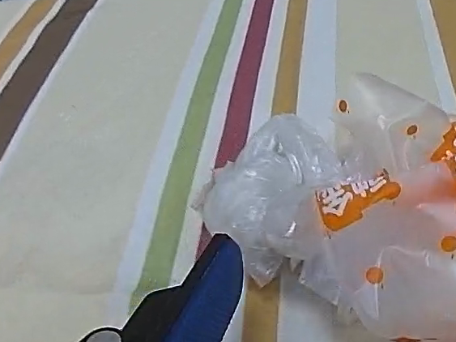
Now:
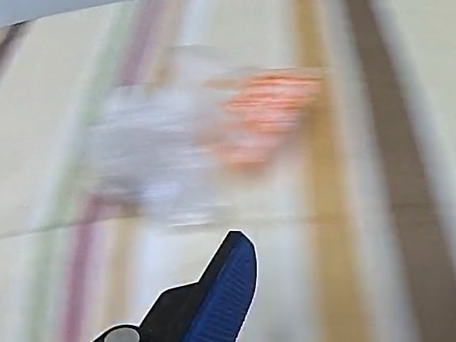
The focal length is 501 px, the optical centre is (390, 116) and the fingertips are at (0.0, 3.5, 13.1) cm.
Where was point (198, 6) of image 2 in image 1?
[324, 9]
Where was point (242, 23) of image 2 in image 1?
[378, 36]
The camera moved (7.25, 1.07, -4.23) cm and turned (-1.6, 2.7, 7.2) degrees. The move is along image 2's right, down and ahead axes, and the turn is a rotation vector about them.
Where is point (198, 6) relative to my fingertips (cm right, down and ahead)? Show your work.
Match in image 1: (324, 9)
Lens distortion: too large to triangulate
Estimated depth ≈ 33.3 cm
Right of the camera ≈ -13.6 cm
Down from the camera ≈ -7.8 cm
From the fingertips = (right, down, depth) - fingertips = (-13.6, -7.8, 33.3) - (0.0, 3.5, 13.1) = (-13.6, -11.3, 20.2) cm
If I closed now, would that point be between the fingertips? no
